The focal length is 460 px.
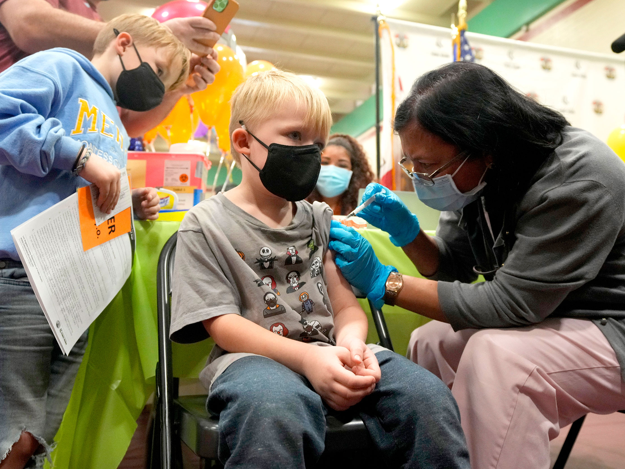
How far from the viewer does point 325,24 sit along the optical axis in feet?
21.4

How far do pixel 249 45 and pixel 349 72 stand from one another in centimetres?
209

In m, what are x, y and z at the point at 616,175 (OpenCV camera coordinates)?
(0.72, -0.14, 1.10)

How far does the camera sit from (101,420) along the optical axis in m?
1.18

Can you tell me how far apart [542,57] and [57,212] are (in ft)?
12.8

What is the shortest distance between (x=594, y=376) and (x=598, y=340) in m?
0.08

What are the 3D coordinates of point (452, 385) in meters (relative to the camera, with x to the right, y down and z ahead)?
(0.40, 0.43, 1.32)

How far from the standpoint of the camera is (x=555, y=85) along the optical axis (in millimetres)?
3768

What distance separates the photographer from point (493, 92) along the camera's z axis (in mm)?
1191

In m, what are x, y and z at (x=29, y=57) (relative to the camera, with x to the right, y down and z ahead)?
(-0.65, -0.41, 1.06)

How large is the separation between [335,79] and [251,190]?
25.4 feet

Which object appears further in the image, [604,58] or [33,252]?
[604,58]

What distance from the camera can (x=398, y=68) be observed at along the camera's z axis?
3093 mm

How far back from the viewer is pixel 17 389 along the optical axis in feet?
3.02

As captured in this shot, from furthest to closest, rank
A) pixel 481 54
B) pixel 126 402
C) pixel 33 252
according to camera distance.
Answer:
pixel 481 54 → pixel 126 402 → pixel 33 252

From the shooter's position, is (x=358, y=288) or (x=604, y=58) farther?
(x=604, y=58)

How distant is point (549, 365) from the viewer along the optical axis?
1.02m

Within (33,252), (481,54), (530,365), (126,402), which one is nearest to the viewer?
(33,252)

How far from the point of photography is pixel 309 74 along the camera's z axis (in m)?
8.05

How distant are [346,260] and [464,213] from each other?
48cm

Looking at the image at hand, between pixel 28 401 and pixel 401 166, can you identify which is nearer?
pixel 28 401

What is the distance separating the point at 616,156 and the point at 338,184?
154 cm

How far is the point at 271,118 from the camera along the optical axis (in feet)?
3.57
